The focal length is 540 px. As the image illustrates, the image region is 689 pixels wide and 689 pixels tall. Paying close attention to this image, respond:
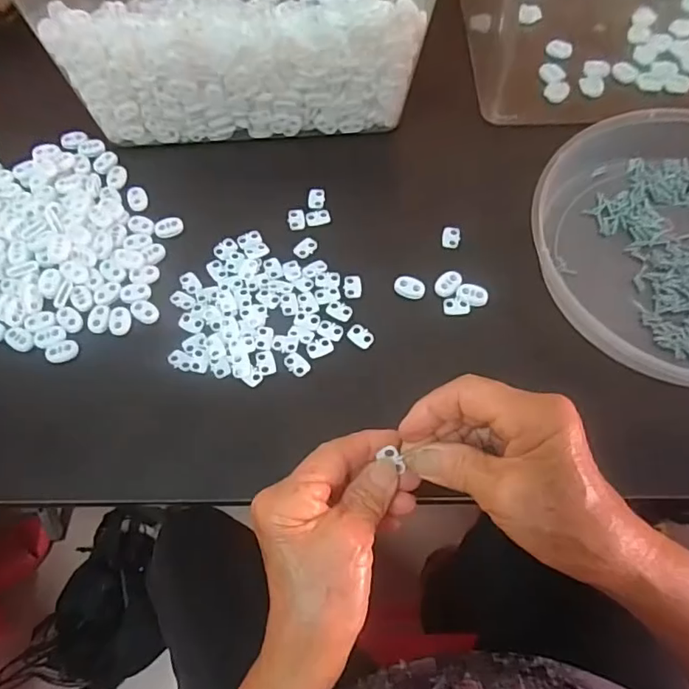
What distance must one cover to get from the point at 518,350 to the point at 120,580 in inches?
34.97

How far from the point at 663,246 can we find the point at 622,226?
0.107 ft

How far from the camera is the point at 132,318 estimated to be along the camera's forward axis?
0.392 meters

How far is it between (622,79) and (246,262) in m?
0.382

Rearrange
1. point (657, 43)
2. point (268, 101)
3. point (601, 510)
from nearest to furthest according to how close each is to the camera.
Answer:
point (601, 510), point (268, 101), point (657, 43)

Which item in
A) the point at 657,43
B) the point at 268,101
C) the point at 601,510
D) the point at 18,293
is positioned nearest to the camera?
the point at 601,510

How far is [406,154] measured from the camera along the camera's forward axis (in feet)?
1.551

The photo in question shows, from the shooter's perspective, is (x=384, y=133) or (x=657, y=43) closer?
(x=384, y=133)

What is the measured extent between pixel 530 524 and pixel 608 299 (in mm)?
233

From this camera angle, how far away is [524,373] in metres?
0.390

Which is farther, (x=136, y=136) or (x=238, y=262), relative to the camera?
(x=136, y=136)

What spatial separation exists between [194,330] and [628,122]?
1.236ft

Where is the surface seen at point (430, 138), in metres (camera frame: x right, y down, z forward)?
(0.072, -0.174, 0.485)

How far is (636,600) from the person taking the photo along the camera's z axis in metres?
0.235

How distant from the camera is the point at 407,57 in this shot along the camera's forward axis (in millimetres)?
432

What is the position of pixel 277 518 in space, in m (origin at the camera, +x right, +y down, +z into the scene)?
(-0.032, 0.082, 0.244)

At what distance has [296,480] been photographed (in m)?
0.252

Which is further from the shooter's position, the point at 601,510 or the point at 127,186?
the point at 127,186

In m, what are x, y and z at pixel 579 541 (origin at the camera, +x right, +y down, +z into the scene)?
(0.102, 0.087, 0.233)

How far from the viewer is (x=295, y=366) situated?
376 millimetres

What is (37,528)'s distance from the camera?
3.260ft

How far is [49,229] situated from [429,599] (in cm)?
68.7

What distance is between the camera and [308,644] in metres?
0.230
